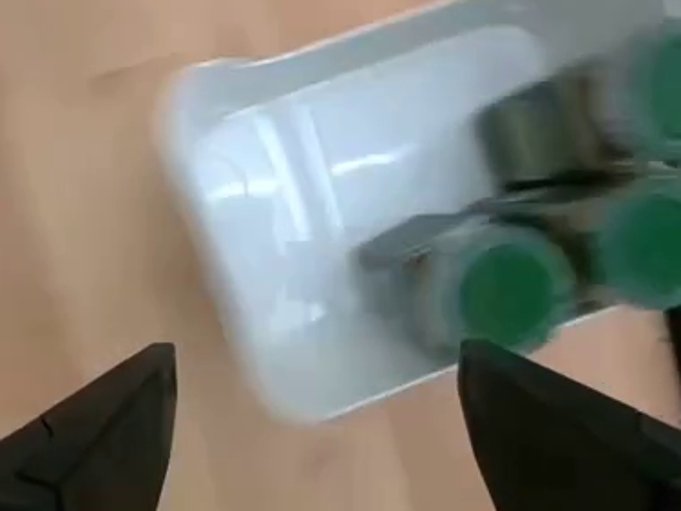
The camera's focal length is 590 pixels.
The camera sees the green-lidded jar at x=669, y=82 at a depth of 0.191 m.
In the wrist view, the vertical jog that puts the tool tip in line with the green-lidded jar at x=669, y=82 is 0.045 m up.
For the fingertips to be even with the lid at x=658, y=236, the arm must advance 0.089 m.
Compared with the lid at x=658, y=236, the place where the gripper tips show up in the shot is lower.
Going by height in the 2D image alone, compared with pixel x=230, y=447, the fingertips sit higher.
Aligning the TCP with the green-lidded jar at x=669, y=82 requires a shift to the right.
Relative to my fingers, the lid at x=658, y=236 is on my right.
